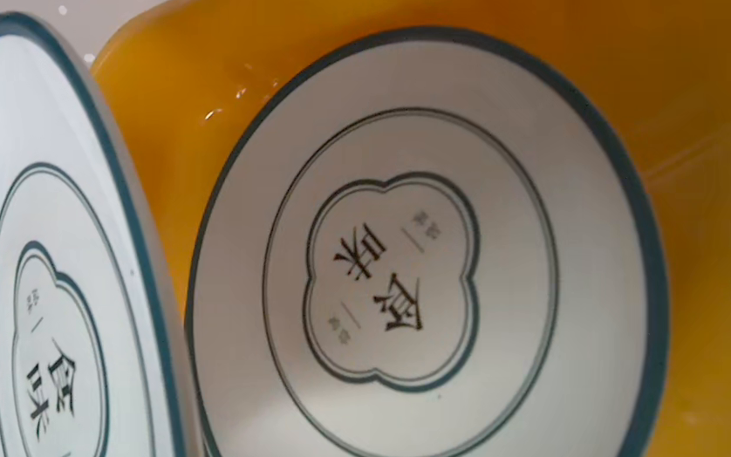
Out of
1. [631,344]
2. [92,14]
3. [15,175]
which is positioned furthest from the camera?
[92,14]

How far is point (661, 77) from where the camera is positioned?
203 millimetres

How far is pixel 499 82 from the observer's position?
0.196 metres

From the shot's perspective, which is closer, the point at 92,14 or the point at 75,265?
the point at 75,265

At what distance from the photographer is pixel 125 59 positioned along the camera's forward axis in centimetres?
25.7

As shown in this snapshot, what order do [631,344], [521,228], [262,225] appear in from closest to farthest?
[631,344]
[521,228]
[262,225]

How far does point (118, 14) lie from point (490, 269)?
11.53 inches

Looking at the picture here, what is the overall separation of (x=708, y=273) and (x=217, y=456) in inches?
6.65

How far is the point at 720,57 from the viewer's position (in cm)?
19.6

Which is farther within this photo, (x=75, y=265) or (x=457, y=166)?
(x=457, y=166)

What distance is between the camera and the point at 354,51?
0.225 meters

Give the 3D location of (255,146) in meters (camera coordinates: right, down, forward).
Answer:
(-0.048, -0.033, 0.249)

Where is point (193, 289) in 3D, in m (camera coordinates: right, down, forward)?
(-0.078, 0.026, 0.256)

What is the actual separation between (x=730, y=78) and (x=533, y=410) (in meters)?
0.101

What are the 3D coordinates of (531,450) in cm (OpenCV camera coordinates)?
(4.1, 5.6, 18.0)

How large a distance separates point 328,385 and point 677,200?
119mm

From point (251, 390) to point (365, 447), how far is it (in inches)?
2.07

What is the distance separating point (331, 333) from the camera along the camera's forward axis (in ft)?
0.738

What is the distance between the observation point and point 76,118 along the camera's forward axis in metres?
0.100

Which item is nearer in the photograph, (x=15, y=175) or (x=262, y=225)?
(x=15, y=175)

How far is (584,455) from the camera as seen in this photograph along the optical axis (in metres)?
0.172

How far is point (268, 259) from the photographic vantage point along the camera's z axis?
246 mm

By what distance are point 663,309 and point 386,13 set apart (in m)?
0.122
